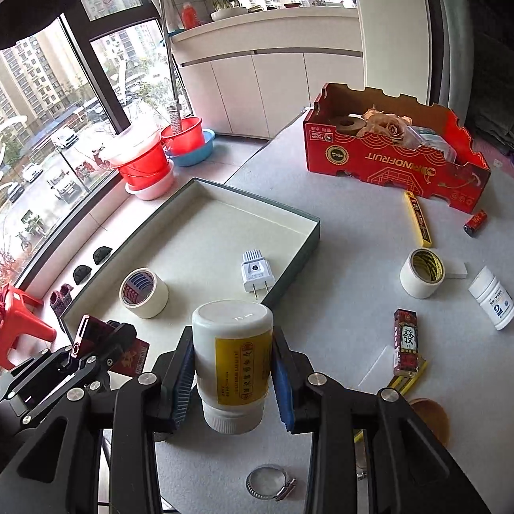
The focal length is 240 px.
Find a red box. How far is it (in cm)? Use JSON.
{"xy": [369, 157], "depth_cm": 27.5}
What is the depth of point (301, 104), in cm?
99.2
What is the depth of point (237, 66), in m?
0.970
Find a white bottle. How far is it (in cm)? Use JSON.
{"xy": [231, 331], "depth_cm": 8.9}
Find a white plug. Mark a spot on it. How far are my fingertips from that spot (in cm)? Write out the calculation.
Where the fingertips would meet: pixel (235, 337), depth: about 12.9 cm
White plug: pixel (257, 275), depth: about 24.5 cm
Forward = object depth - fingertip depth = 24.5 - 12.9 = 11.6 cm
Right of the fingertips: about 2.4 cm
Down from the fingertips: about -3.1 cm
Straight-line distance = sqrt(forward^2 + right^2 + down^2) = sqrt(11.6^2 + 2.4^2 + (-3.1)^2) = 12.2 cm
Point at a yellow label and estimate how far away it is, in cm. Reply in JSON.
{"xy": [242, 361], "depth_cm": 9.0}
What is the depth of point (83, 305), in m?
0.285
